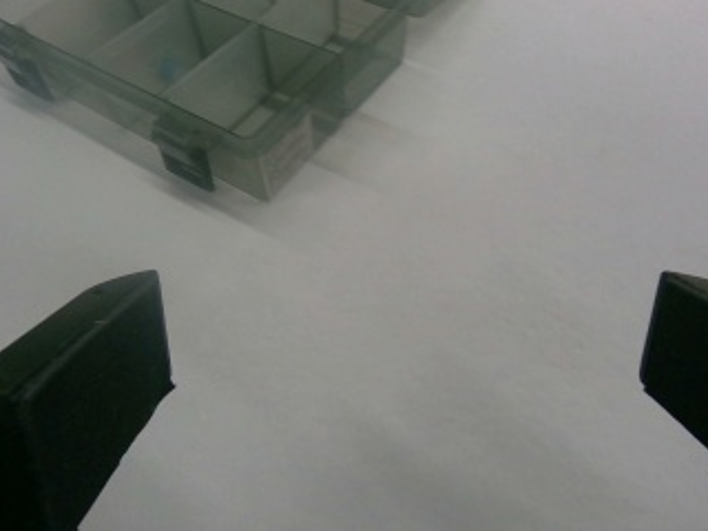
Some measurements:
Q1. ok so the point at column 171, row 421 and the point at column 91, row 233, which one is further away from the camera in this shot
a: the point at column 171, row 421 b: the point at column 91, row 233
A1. b

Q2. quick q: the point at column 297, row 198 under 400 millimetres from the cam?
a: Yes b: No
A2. a

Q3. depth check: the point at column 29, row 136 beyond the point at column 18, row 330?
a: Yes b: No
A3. a

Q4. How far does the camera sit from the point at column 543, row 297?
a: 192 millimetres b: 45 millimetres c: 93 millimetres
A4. a

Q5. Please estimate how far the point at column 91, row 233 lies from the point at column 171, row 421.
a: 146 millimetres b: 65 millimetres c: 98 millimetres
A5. c

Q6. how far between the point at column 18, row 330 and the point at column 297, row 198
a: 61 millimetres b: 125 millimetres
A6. b

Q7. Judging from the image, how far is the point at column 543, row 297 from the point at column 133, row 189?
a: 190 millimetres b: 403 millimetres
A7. a

